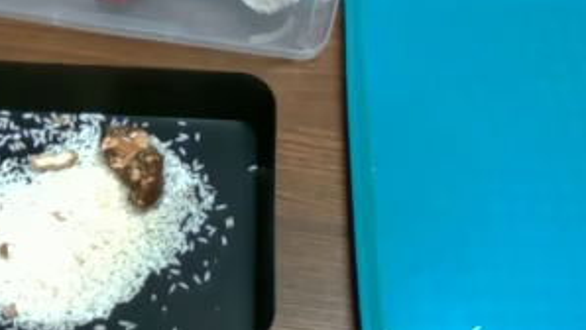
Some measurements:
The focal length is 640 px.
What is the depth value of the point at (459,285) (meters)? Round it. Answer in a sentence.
Relative to the camera, the point at (459,285) sits at a depth of 0.40 m.

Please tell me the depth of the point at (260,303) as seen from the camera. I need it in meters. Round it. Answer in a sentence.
The distance between the camera and the point at (260,303) comes out to 0.38 m.

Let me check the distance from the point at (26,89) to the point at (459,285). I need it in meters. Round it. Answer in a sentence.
The real-world distance between the point at (26,89) and the point at (459,285) is approximately 0.31 m.

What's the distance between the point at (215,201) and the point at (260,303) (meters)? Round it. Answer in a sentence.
Taking depth into account, the point at (215,201) and the point at (260,303) are 0.08 m apart.

